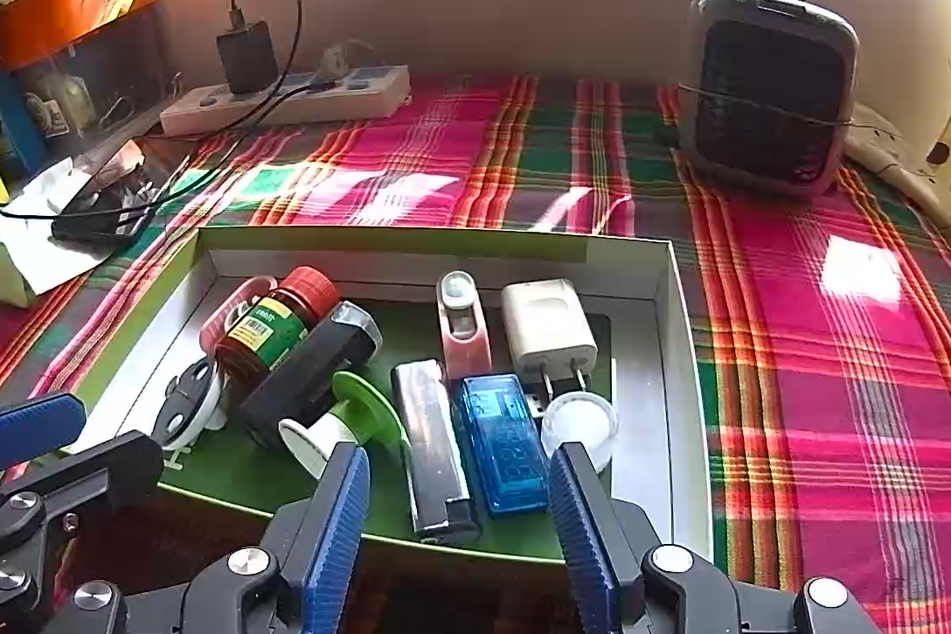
To drag the red-capped bottle at pixel column 274, row 327 toward the middle of the image, which side of it do you hold, right or left?
Right.

To start with the rightmost of the two items in the image, which should the arm pick up, the red-capped bottle at pixel column 274, row 327 or the white charger?
The white charger.

Which image half, left or right, should the arm drop a lid in so it shares a side with the part of the green-rimmed shallow box at pixel column 685, row 401?
Right.

Which side border of the image, left or right, has more space between it and the green-rimmed shallow box at pixel column 685, row 401?
Left.

